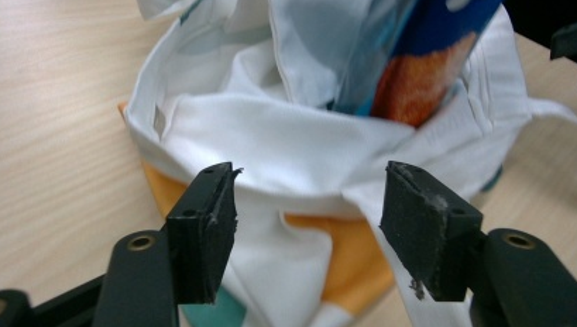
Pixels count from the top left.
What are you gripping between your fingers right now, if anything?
Nothing gripped; the fingers are open
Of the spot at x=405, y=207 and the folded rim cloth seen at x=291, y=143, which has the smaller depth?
the spot at x=405, y=207
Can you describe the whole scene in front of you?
A white fabric bag or cloth with orange and teal patches lies on a light wood-grain surface. A shiny blue packet with a brown food picture is sticking out of its opening. Two black gripper fingers reach in from the bottom of the view.
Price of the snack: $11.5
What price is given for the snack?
$11.5
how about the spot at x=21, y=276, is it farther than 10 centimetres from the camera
yep
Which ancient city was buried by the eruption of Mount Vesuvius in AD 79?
The Roman city of Pompeii was buried by that eruption.
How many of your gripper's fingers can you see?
Two
